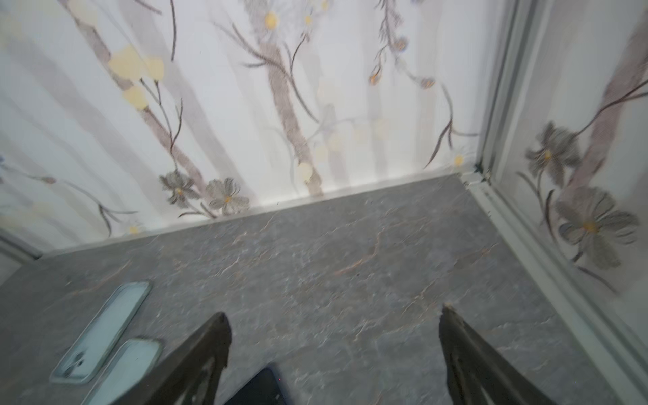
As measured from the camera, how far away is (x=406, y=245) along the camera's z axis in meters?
0.387

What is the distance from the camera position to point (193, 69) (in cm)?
39.8

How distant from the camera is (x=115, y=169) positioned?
50.5cm

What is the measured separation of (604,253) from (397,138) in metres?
0.344

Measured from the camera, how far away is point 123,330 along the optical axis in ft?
1.286

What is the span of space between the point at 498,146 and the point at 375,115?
255mm

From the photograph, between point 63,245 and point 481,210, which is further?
point 63,245

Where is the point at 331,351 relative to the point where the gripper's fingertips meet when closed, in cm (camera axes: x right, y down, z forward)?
(0.0, 14.4, 20.7)

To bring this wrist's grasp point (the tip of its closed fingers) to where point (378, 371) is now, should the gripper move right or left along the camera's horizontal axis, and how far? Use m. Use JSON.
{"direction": "right", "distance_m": 0.056}

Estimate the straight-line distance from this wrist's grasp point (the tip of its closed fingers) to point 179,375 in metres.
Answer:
0.052

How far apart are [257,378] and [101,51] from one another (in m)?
0.531

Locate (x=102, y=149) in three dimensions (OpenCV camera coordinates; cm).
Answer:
(-48.0, -8.8, 47.5)

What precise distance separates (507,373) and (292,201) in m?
0.511

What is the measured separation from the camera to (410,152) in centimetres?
50.5

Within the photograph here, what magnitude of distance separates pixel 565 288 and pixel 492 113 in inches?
11.63

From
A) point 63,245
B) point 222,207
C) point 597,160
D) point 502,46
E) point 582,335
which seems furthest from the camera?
point 63,245

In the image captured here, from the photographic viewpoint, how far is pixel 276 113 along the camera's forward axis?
1.471 feet

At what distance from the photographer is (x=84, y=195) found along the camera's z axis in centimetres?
54.1

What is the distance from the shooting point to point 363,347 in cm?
29.7

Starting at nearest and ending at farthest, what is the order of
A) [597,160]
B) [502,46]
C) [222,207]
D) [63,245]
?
[597,160], [502,46], [222,207], [63,245]

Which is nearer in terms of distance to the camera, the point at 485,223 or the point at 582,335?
the point at 582,335

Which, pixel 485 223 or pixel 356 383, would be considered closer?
pixel 356 383

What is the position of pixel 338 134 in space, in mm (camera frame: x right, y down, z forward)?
(11, -116, 477)

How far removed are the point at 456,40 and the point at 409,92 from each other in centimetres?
10.1

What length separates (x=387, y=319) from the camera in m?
0.314

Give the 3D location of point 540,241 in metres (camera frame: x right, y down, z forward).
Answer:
(0.346, 0.073, 0.381)

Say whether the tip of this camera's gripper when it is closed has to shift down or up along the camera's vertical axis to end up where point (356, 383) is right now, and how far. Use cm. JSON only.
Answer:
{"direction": "down", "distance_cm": 16.1}
